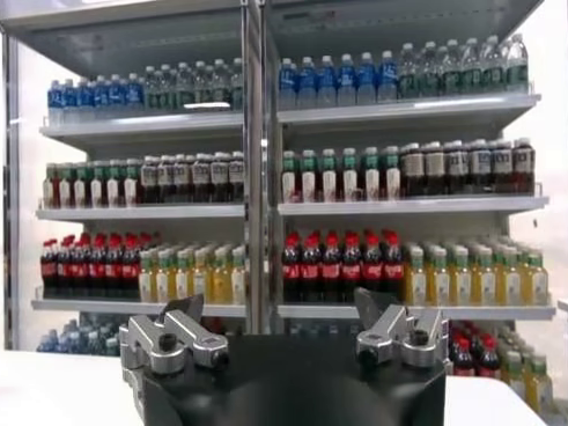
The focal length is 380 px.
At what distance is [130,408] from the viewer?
1.639 ft

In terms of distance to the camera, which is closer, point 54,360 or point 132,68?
point 54,360

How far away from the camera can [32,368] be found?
0.630 metres

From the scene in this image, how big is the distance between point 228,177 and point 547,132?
1.302m

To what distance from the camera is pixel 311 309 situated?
1.303 m

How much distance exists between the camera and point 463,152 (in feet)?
4.256

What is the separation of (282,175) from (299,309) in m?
0.470

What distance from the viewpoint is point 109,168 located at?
1.476 meters

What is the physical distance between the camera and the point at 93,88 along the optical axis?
4.985 feet

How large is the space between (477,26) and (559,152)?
1.980ft

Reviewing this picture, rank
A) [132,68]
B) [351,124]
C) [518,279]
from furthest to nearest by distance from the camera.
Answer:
[132,68] > [351,124] > [518,279]

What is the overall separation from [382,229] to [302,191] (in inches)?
16.47

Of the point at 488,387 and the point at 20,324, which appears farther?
the point at 20,324

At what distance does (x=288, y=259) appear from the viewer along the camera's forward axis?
4.414 ft

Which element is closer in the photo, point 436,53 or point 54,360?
point 54,360

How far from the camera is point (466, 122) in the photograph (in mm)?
1471

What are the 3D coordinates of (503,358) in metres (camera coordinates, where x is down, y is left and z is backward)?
(0.470, -0.710, -1.251)

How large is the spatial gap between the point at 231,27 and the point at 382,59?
57.5 centimetres

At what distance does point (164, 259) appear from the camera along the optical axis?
4.637ft

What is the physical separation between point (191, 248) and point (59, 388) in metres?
0.946

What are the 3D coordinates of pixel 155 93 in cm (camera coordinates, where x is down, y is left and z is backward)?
(-46.1, 49.7, -146.7)

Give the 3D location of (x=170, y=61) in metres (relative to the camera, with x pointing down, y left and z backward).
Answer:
(-0.681, 0.514, -1.720)

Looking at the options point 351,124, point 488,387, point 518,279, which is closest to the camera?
point 488,387
